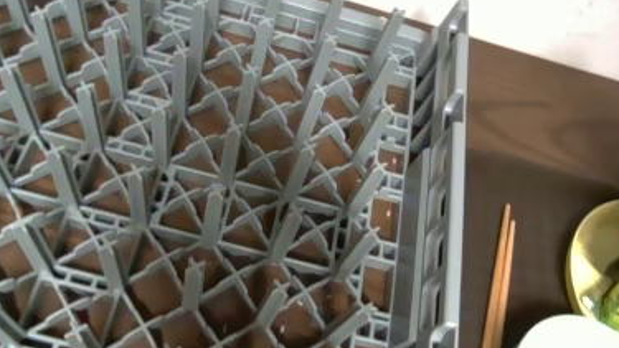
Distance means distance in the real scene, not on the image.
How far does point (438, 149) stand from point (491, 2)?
0.229 metres

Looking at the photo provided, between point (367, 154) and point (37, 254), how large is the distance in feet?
0.880

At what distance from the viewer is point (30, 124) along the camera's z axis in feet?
1.330

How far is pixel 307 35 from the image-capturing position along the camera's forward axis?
0.539m

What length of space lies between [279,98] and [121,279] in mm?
218

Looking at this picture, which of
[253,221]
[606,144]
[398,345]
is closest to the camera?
[398,345]

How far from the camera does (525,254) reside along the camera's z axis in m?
0.479

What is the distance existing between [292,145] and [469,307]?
0.199 meters

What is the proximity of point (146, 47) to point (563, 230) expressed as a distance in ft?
1.362

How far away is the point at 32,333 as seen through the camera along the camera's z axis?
0.341 meters

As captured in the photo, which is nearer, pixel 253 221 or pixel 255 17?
pixel 253 221

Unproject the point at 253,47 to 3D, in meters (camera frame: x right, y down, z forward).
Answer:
(-0.050, -0.112, 0.482)

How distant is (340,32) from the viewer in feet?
1.785

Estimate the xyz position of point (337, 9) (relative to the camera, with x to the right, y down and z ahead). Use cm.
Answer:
(2.5, -15.1, 50.8)

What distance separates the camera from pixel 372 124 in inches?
17.66

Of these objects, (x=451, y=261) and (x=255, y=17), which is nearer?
(x=451, y=261)

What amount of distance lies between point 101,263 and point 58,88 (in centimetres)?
17.3

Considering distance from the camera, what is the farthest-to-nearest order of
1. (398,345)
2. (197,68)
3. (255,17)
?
(255,17) > (197,68) > (398,345)

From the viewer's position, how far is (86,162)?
1.373 feet

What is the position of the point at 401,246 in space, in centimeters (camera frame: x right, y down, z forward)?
(7.3, 5.9, 43.1)

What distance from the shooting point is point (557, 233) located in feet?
1.640

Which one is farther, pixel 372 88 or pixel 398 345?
pixel 372 88

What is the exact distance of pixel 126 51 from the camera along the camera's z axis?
0.478 metres
